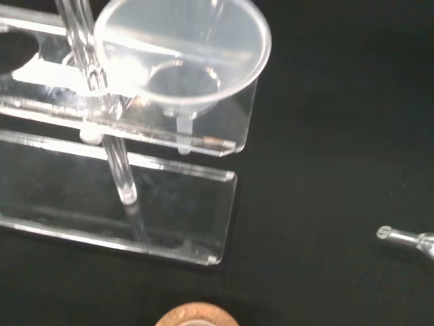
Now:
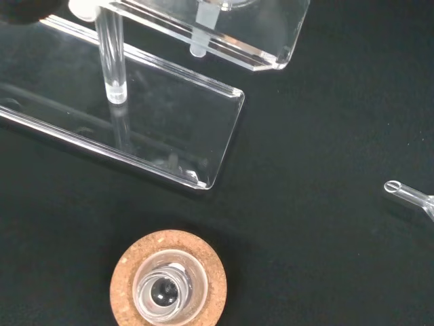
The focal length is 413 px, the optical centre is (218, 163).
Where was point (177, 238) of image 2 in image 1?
[196, 310]
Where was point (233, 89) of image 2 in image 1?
[226, 172]
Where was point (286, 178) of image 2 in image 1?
[286, 241]
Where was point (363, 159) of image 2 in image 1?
[352, 212]
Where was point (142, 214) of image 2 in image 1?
[163, 297]
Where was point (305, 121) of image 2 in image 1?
[293, 188]
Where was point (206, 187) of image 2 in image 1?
[216, 261]
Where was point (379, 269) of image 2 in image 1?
[389, 311]
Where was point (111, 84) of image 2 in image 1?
[122, 188]
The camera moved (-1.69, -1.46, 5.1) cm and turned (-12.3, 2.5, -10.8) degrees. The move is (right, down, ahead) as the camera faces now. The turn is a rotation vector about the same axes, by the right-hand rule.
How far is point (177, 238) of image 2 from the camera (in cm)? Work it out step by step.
Same point in image 1: (196, 310)
Lens distortion: small
Corrected for the turn = (196, 310) rotated by (12.3, -2.5, 10.8) degrees = (162, 209)
Parallax in y = 209 − 238 = -29 px
Pixels from centre = 209 − 163 = 46 px
Depth = (focal length × move down − pixels from centre × move ahead) ÷ parallax = (413 × (-1.46) − 46 × 5.1) ÷ (-29) = (-602.98 − 234.6) ÷ (-29) = -837.58 ÷ (-29) = 28.9 cm
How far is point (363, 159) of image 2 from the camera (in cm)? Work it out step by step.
Same point in image 1: (352, 212)
Lens distortion: small
Corrected for the turn = (352, 212) rotated by (12.3, -2.5, 10.8) degrees = (328, 146)
Parallax in x = 328 − 363 = -35 px
Pixels from centre = 328 − 218 = 110 px
Depth = (focal length × move right − pixels from centre × move ahead) ÷ parallax = (413 × (-1.69) − 110 × 5.1) ÷ (-35) = (-697.97 − 561) ÷ (-35) = -1258.97 ÷ (-35) = 36.0 cm
